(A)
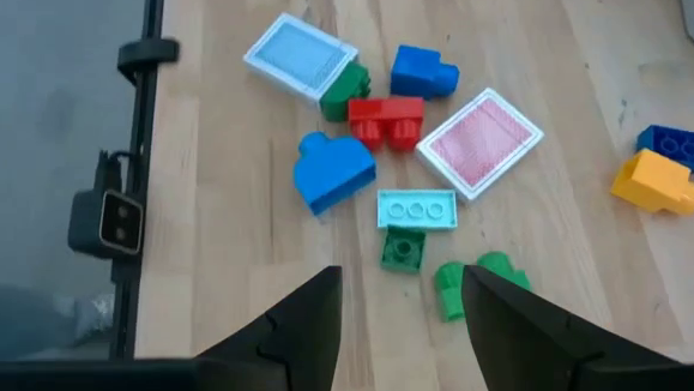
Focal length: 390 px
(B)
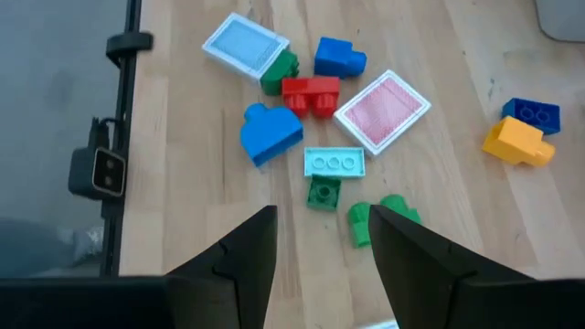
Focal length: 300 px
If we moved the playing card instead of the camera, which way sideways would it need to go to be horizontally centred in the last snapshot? left
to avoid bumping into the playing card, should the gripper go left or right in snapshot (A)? left
